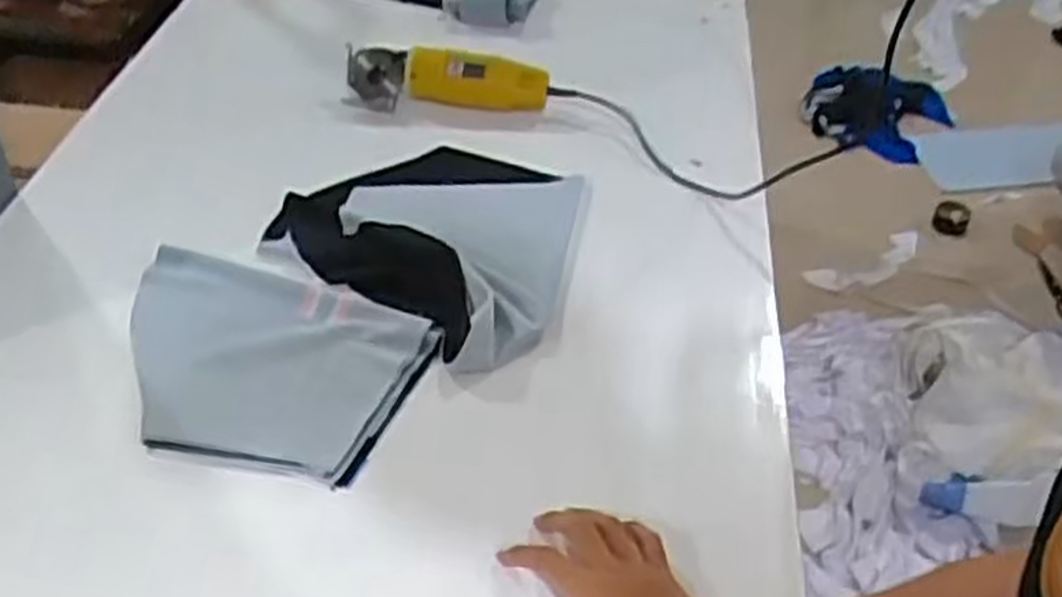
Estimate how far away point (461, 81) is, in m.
1.19
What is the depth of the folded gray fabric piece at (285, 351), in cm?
88.6
